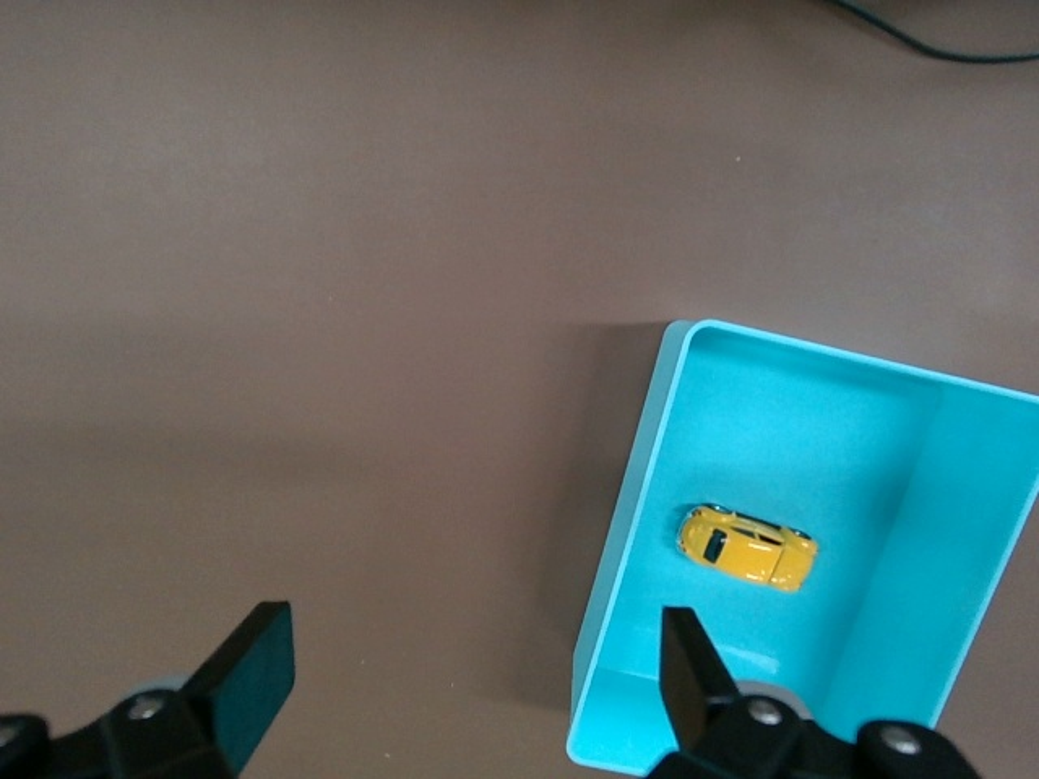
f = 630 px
> Determine the physical width of the yellow beetle car seen at x=723, y=539. Give it in inches. Digits only.
1.9
> Work out how far the teal bin seen at x=906, y=466 is from the camera's viewpoint. Give it in inches. Digits only.
19.1
> From this vantage point, how far off is the yellow beetle car seen at x=723, y=539 in inches? Digits only.
18.5
> how long the yellow beetle car seen at x=723, y=539 in real life
Give it in inches. Digits only.
4.0
> If I drew a straight line from the teal bin seen at x=906, y=466 to the yellow beetle car seen at x=723, y=539, how long would it be in inches? Digits only.
6.2
